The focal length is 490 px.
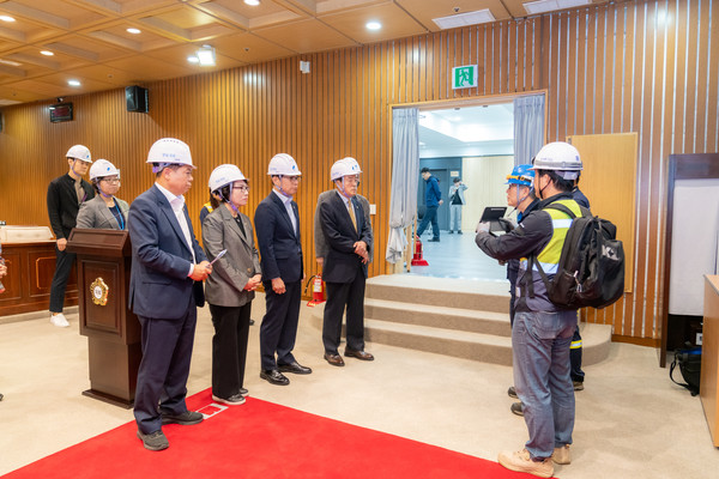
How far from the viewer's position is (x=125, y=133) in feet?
31.0

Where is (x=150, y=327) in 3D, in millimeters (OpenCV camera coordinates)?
(-1225, 516, 2848)

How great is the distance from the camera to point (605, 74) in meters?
5.36

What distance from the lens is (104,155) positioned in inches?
384

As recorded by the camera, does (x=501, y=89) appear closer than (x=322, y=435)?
No

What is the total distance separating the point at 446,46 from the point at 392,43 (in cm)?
80

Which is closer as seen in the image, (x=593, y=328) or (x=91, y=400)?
(x=91, y=400)

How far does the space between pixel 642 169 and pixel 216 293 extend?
460 cm

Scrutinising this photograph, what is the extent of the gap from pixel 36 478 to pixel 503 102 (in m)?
5.88

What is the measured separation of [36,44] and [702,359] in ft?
28.8

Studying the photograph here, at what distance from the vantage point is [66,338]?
5305 mm

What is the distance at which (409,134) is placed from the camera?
6.66 m

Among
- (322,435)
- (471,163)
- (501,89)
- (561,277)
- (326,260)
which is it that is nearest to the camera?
(561,277)

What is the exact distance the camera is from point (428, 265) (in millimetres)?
7805

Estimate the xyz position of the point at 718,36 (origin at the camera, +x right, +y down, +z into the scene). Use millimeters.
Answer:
(3600, -2038, 4875)

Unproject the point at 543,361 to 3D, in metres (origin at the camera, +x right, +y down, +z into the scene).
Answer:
(0.96, 0.64, 2.55)

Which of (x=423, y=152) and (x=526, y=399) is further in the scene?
(x=423, y=152)

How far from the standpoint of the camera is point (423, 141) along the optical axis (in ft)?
49.3

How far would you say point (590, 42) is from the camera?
214 inches

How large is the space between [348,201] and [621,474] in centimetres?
290

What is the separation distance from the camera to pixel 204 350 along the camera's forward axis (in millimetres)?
4879

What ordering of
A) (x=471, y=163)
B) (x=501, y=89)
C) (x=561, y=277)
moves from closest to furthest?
(x=561, y=277), (x=501, y=89), (x=471, y=163)

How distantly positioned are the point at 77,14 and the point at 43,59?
238 cm
